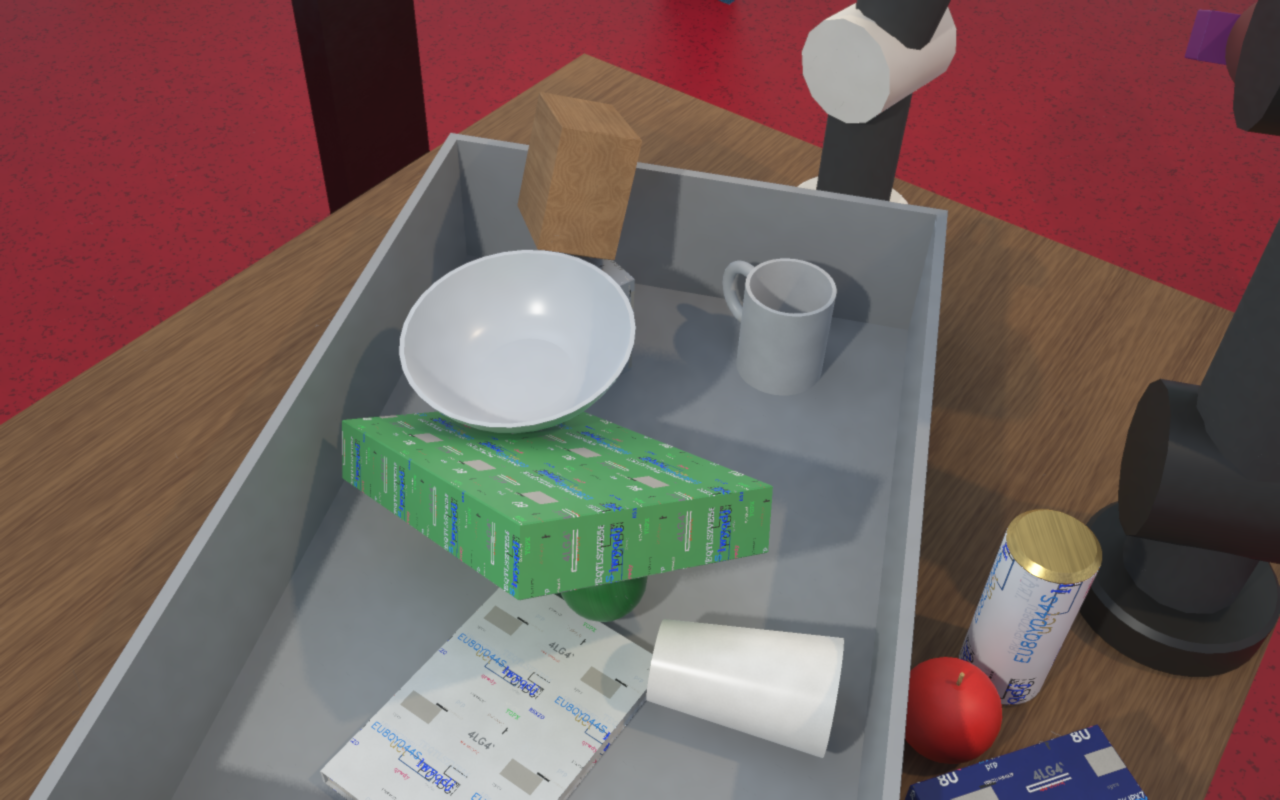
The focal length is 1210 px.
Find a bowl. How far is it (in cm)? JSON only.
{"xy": [517, 340], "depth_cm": 84.8}
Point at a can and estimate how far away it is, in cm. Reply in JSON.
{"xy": [1031, 601], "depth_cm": 68.2}
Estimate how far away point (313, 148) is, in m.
2.50
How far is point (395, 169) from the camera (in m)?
2.08
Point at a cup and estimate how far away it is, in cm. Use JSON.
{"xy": [750, 680], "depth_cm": 68.8}
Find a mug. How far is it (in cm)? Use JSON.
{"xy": [776, 336], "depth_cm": 90.4}
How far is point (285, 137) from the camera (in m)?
2.52
